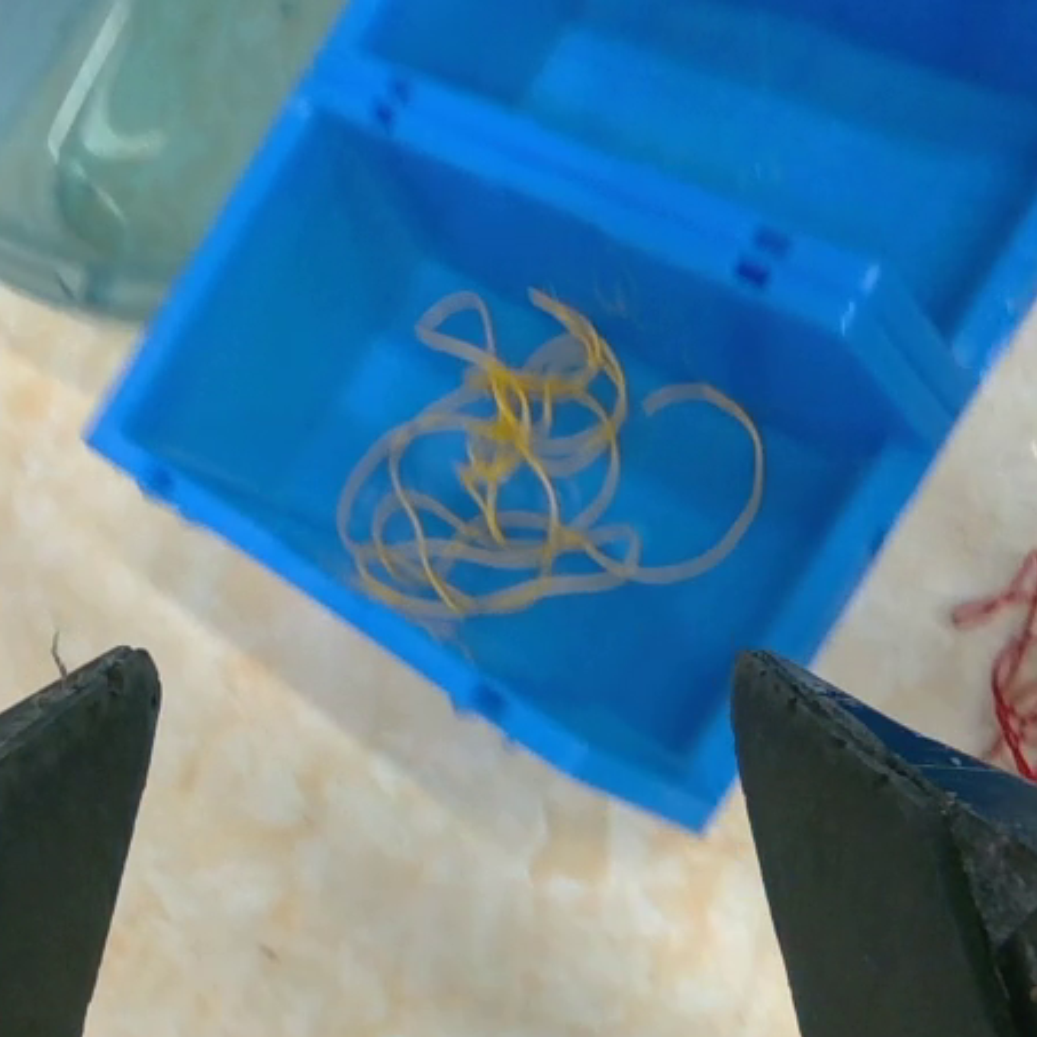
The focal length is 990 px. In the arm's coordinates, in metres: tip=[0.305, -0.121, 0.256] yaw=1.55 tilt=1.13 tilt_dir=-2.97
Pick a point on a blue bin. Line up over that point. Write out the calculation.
Blue bin: pixel (784, 177)
Going straight down, the gripper lands at: (685, 736)
Offset right in the picture: about 0.050 m
Offset up in the picture: about 0.217 m
Picture right, in the arm's axes = (cos(yaw), sin(yaw)) = (cos(1.55), sin(1.55)) = (0.021, 1.000)
Picture up, in the arm's axes = (-sin(yaw), cos(yaw)) = (-1.000, 0.021)
Move = offset right * picture right + offset up * picture up = 0.050 * (0.021, 1.000) + 0.217 * (-1.000, 0.021) = (-0.216, 0.055) m
New position = tip + move = (0.305, -0.121) + (-0.216, 0.055) = (0.089, -0.066) m
Length of the move = sqrt((-0.216)^2 + 0.055^2) = 0.223 m
Already lined up (within 0.02 m)? 0.223 >= 0.02, so no
